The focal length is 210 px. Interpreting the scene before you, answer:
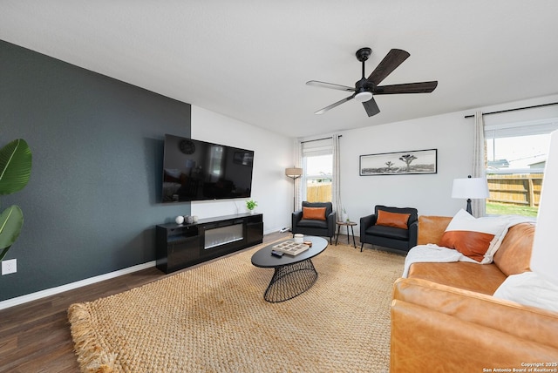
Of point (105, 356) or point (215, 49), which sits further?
point (215, 49)

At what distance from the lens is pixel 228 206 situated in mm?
4051

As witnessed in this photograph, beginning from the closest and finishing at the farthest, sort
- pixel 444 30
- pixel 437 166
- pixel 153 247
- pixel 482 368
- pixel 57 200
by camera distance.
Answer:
pixel 482 368 → pixel 444 30 → pixel 57 200 → pixel 153 247 → pixel 437 166

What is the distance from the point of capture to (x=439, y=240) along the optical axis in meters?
2.48

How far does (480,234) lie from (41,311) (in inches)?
163

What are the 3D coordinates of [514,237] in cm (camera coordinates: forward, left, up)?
(172, -193, -42)

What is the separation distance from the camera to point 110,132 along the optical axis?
259 cm

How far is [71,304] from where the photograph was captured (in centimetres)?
201

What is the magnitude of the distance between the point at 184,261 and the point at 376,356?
8.02 feet

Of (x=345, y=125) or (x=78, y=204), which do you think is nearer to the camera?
(x=78, y=204)

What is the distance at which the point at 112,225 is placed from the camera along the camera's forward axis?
2613 mm

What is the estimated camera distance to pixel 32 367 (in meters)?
1.35

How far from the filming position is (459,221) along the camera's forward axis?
2236 mm

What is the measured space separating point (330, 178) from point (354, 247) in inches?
76.7

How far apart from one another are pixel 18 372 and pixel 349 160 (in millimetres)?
5195

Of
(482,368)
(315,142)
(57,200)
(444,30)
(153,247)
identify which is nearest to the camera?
(482,368)

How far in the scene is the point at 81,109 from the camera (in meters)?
2.39

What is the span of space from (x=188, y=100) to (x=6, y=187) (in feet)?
7.42

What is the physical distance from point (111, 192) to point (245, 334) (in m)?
2.33

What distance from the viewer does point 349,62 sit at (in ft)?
7.48

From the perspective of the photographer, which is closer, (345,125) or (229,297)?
(229,297)

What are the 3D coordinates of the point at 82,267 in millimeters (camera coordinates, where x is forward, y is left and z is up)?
(2391, 2242, -930)

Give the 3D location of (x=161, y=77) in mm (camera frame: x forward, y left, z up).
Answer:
(2641, 1477, 1367)
